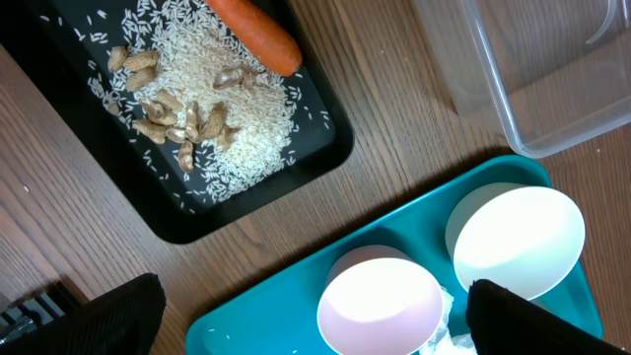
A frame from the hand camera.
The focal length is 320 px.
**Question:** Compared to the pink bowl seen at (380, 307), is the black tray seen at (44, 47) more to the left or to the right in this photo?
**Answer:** left

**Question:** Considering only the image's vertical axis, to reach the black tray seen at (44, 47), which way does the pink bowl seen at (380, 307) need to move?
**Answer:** up

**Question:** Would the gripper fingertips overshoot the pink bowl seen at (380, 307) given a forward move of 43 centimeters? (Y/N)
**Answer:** Y

